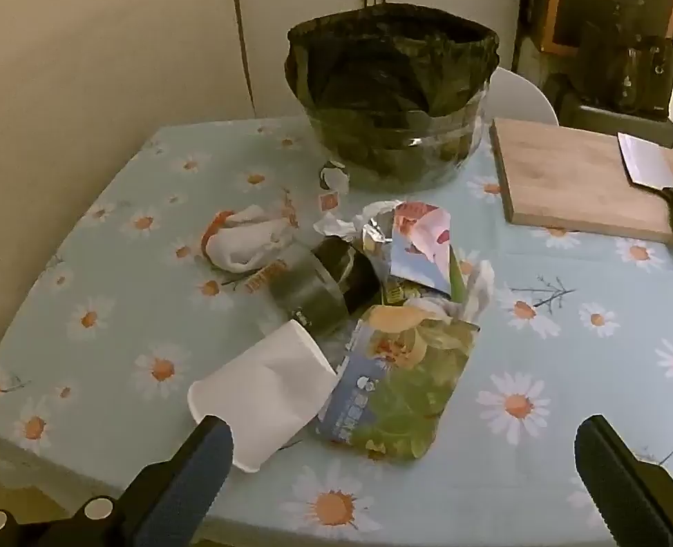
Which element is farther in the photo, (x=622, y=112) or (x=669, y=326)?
(x=622, y=112)

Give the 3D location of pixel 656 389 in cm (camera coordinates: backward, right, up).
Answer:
(-28.4, 27.5, -9.9)

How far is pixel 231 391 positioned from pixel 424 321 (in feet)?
0.455

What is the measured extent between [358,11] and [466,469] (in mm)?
569

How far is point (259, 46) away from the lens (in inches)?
56.84

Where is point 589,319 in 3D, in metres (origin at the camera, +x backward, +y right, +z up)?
(-0.346, 0.235, -0.041)

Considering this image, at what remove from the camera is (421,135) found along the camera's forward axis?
42.7 centimetres

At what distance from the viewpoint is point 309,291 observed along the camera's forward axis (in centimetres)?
33.3

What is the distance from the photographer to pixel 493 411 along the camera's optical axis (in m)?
0.298

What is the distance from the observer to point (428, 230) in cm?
36.9

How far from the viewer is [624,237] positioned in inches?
16.49

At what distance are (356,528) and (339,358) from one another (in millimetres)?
140

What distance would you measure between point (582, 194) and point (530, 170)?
0.245ft

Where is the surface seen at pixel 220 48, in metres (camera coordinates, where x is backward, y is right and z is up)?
(-1.034, -0.341, 0.621)

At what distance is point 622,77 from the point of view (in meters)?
0.833

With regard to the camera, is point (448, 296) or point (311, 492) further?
point (448, 296)

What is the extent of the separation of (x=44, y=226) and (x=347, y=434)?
1.741ft

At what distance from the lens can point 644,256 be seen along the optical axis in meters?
0.395

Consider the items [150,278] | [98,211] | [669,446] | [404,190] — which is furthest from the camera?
[98,211]

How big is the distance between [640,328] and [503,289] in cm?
14.6

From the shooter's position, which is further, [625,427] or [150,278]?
[150,278]

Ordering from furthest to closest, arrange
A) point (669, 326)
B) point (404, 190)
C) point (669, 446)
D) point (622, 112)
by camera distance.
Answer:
point (622, 112) → point (404, 190) → point (669, 326) → point (669, 446)

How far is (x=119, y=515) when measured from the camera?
0.067 m
